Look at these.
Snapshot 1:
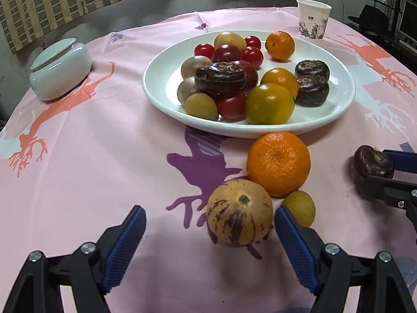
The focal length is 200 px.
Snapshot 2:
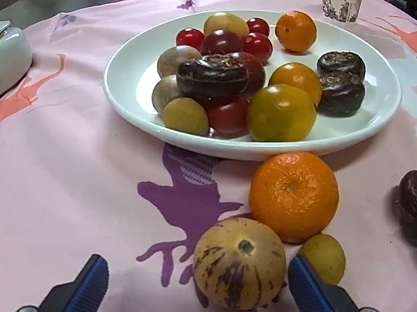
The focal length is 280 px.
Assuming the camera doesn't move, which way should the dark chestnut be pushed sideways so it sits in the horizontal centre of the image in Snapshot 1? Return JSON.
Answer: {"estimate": "left"}
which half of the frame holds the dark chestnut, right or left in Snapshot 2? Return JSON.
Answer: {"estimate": "right"}
